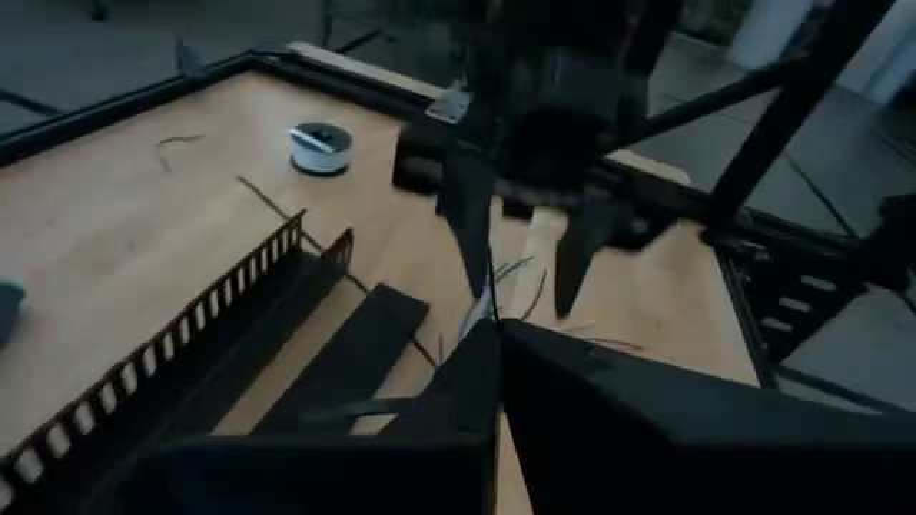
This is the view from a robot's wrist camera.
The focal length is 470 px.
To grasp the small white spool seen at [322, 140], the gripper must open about 6.1 cm.
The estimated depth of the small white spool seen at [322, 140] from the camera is 51.6 cm.
